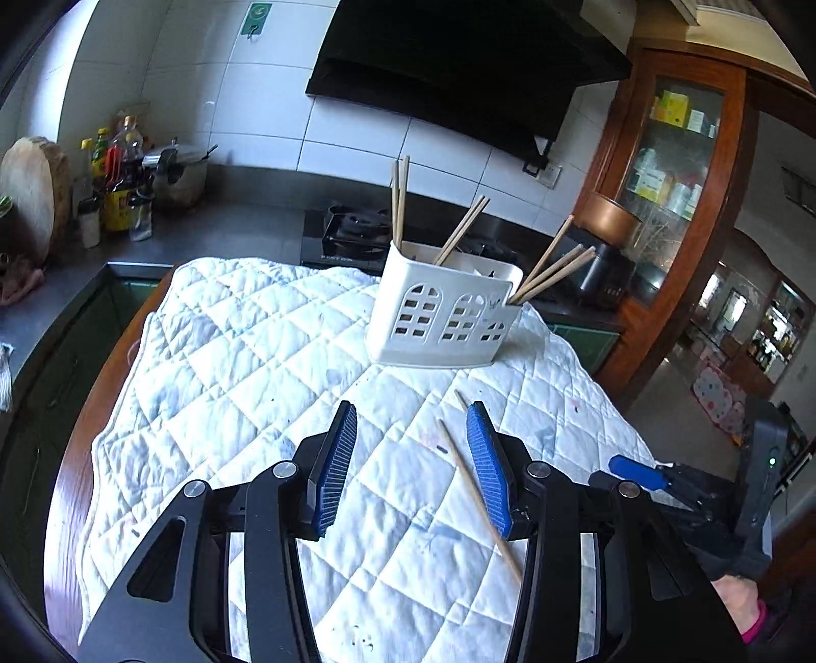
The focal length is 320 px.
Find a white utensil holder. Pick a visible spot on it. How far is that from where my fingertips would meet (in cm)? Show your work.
Where the fingertips would meet: pixel (411, 412), depth ≈ 13.1 cm
White utensil holder: pixel (449, 316), depth ≈ 37.6 cm
Forward = object depth - fingertip depth = 37.6 - 13.1 = 24.5 cm
Right of the fingertips ≈ 4.5 cm
Down from the fingertips ≈ -5.1 cm
Distance = sqrt(forward^2 + right^2 + down^2) = sqrt(24.5^2 + 4.5^2 + (-5.1)^2) = 25.4 cm
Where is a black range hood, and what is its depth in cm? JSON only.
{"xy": [494, 72], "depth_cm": 75.1}
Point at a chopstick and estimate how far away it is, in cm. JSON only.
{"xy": [477, 208], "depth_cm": 36.5}
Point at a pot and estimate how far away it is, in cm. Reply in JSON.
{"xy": [602, 217], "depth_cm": 88.8}
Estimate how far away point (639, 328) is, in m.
0.963
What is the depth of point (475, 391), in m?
0.405
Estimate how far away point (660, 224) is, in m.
0.907
